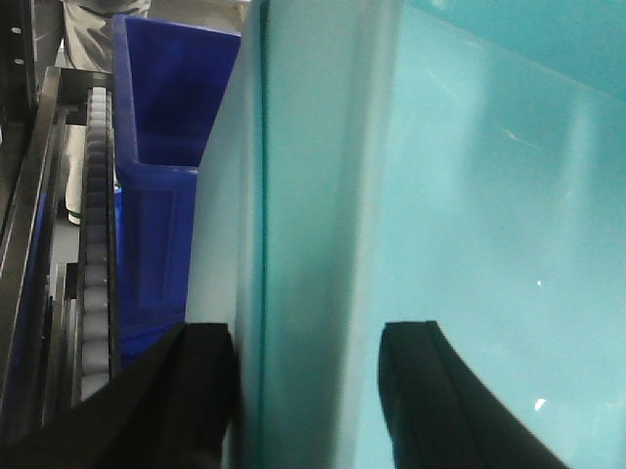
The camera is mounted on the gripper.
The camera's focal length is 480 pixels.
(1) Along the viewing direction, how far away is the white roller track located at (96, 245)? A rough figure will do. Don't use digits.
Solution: Five hundred seventeen millimetres.
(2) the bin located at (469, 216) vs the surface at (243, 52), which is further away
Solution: The bin located at (469, 216).
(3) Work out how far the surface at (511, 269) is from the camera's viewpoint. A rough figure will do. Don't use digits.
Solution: Two hundred thirty-one millimetres.
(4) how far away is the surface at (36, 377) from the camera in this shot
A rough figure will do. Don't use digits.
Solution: Three hundred ninety-eight millimetres.
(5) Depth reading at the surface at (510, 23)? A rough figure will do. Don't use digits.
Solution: Two hundred nineteen millimetres.
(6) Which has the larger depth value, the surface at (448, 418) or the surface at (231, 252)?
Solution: The surface at (231, 252).
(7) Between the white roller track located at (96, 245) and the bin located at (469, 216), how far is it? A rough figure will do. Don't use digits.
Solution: Four hundred sixteen millimetres.
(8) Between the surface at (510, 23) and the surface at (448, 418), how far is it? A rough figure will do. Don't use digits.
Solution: One hundred ninety-nine millimetres.
